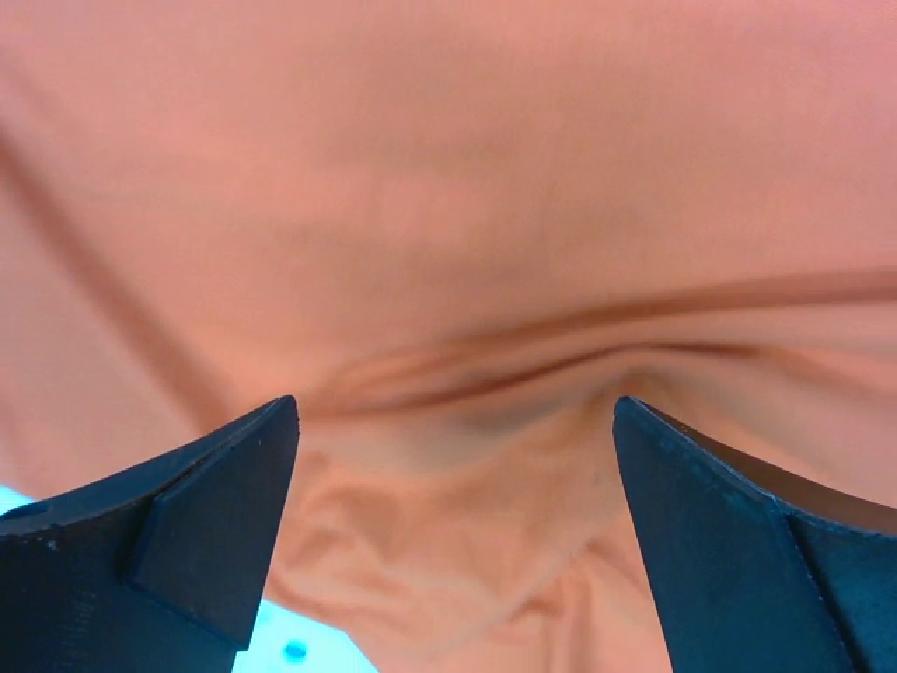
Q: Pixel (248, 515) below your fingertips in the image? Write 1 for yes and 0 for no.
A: 1
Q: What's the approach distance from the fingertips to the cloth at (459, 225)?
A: 2.5 inches
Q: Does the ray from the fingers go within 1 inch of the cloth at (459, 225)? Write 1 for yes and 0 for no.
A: 1
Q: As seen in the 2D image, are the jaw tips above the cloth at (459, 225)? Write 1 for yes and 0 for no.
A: 0
